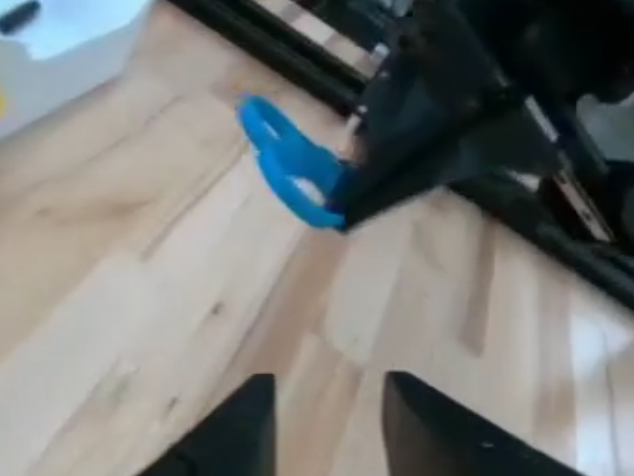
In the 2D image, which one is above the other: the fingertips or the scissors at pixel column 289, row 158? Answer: In the 2D image, the scissors at pixel column 289, row 158 is above the fingertips.
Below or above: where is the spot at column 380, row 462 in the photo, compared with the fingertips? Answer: The spot at column 380, row 462 appears below the fingertips in the photo.
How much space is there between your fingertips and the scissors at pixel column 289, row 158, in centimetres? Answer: The gap is 12.1 centimeters.
